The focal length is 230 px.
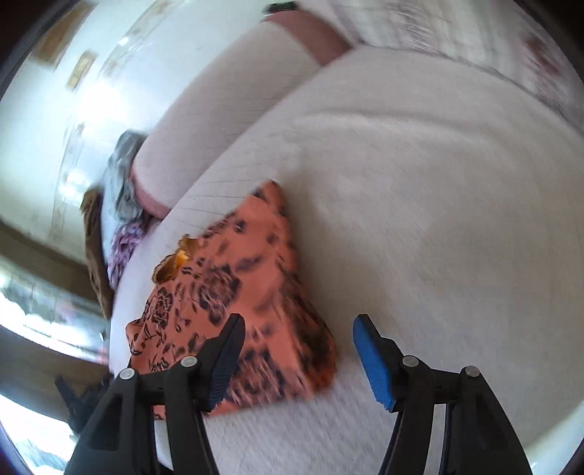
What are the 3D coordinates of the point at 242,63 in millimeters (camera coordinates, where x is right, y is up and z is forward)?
(-136, 495, 425)

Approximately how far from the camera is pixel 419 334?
13.3 centimetres

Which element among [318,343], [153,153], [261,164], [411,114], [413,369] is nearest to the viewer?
[413,369]

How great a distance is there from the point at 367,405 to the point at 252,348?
0.350 feet

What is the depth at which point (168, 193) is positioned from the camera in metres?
0.646

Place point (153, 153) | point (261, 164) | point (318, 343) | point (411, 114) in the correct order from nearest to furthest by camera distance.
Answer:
point (318, 343), point (411, 114), point (261, 164), point (153, 153)

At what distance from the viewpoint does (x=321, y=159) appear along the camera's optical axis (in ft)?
0.929

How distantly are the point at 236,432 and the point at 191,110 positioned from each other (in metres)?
0.715

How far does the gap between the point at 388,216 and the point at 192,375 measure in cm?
18.9

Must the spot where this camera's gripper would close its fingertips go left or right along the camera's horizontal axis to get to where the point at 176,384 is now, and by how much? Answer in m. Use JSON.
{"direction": "left", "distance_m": 0.042}

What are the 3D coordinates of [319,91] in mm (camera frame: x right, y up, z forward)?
(53, 344, 390)

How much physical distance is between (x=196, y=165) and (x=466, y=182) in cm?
66.8

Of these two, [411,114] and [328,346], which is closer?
[328,346]

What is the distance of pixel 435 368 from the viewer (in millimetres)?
114

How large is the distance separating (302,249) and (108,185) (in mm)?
960

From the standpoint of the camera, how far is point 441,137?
0.587 ft

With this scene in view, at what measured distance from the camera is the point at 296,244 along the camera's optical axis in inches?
9.69

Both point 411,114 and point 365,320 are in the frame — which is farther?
point 411,114

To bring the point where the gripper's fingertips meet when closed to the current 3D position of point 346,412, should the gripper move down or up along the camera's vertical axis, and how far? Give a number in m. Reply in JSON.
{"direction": "down", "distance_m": 0.087}

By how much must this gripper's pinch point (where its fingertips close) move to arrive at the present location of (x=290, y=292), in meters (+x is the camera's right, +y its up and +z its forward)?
(-0.005, 0.004, 0.056)

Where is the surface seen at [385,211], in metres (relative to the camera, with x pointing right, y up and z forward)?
(0.084, 0.037, 0.192)

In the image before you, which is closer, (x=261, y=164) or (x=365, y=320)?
(x=365, y=320)

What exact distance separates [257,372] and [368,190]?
199mm

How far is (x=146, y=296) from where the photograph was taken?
510mm

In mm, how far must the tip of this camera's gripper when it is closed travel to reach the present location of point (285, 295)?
55

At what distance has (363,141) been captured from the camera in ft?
0.812

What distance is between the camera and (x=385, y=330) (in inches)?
5.98
